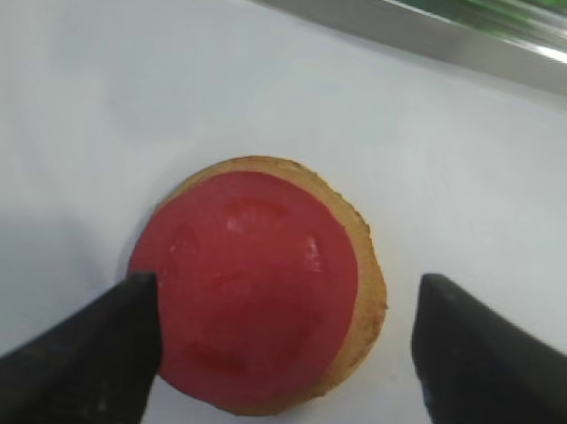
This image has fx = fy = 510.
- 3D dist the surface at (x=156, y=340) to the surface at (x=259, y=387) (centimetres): 6.7
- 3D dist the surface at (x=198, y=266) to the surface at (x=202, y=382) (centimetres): 4.0
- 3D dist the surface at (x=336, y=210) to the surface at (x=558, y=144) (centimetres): 9.3
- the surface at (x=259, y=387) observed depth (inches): 7.0
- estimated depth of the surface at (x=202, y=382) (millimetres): 178
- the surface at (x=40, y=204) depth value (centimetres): 21.4
